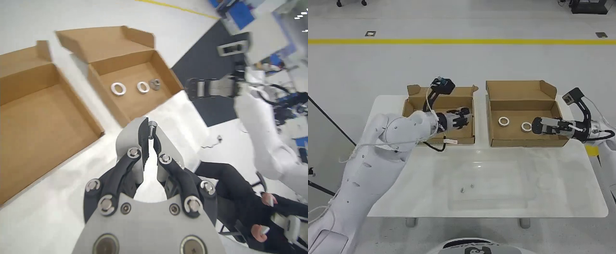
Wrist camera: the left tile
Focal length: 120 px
What distance is pixel 181,106 from the camera at? (in feet) No need to be exact.
2

What distance is pixel 193,35 from the camera at? (in feet) No need to be exact.
9

What distance is pixel 46,99 from the camera at? (in feet) No need to be exact.
1

